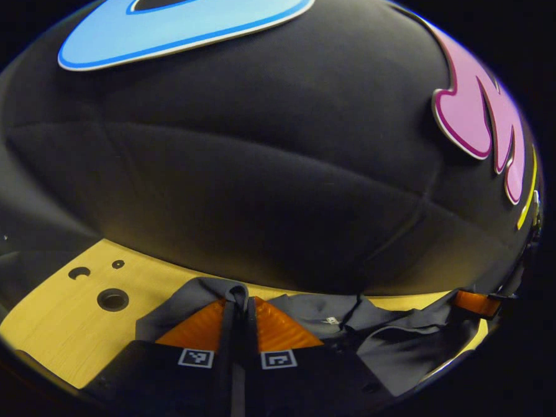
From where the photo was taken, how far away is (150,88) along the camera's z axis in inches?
4.15

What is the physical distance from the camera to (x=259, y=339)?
81 mm

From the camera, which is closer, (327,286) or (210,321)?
(210,321)

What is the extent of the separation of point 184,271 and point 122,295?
0.414 feet

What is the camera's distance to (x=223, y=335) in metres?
0.08

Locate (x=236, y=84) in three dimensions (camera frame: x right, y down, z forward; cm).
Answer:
(-2.4, -9.8, 11.1)

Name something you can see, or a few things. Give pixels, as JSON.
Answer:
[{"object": "wooden table", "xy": [52, 330]}, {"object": "dark grey garment", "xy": [394, 342]}]

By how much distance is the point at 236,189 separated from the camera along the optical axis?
17.1 cm

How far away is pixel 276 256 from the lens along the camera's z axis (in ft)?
0.77

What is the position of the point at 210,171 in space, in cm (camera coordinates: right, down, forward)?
(-5.6, -3.6, 16.0)

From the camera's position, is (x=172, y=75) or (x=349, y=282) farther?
(x=349, y=282)

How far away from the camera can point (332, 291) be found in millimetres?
299

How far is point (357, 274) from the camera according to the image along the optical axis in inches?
10.08

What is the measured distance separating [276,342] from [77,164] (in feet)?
0.99

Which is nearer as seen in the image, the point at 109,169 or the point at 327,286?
the point at 109,169

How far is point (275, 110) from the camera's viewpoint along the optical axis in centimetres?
12.5

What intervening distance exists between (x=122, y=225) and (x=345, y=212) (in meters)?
0.30

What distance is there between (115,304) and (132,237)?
0.432 feet
